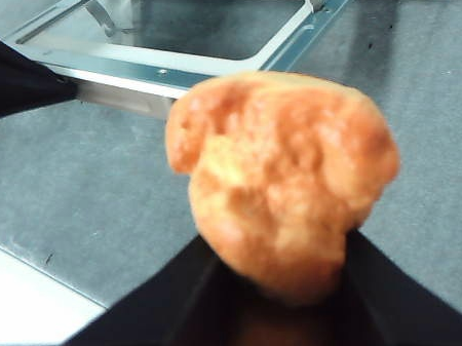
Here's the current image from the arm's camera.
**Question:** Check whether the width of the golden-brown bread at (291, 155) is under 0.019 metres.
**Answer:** no

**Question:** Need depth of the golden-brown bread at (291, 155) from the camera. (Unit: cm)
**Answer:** 8.5

